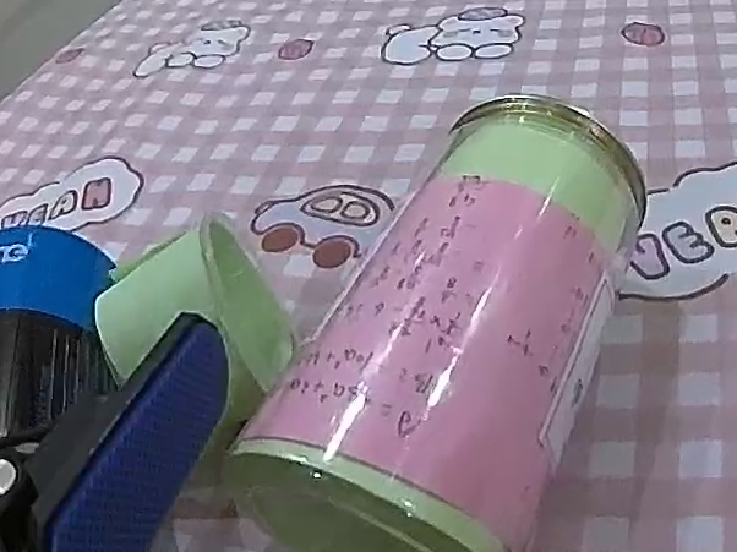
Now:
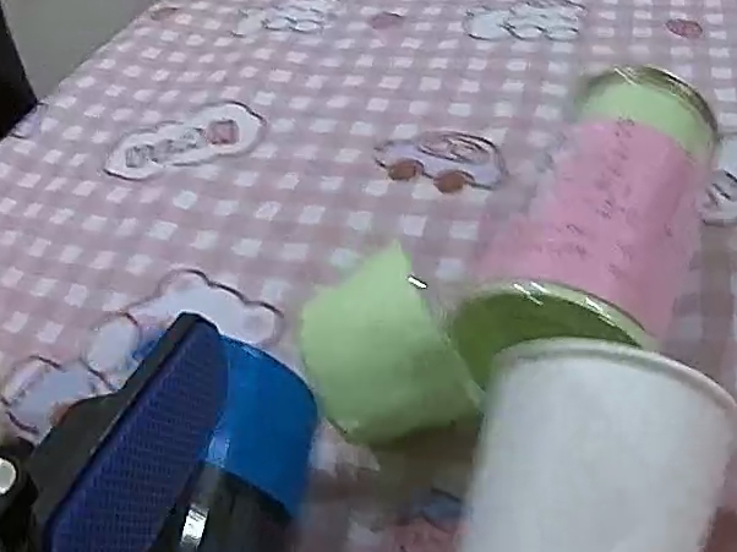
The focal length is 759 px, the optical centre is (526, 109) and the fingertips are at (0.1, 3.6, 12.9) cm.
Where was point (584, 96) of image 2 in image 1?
[456, 142]
